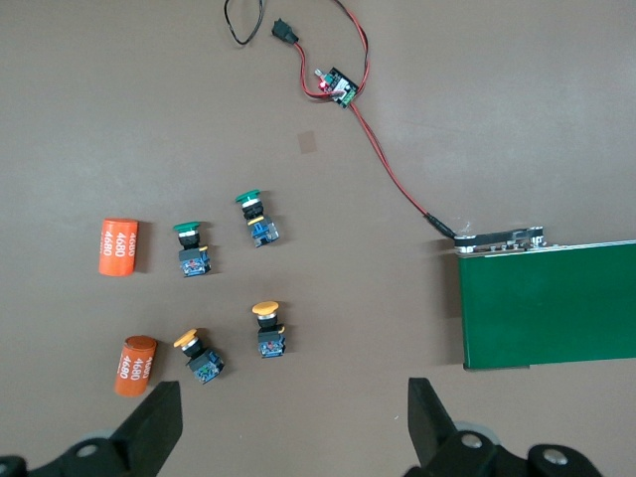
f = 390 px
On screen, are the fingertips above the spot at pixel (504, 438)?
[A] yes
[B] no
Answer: A
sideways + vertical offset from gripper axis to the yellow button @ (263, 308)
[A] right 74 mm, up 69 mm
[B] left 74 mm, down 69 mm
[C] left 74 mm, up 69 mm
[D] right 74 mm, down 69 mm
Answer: B
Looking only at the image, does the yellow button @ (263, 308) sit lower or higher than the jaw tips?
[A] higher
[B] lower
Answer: A
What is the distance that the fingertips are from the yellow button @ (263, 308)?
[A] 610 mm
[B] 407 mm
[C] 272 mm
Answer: B
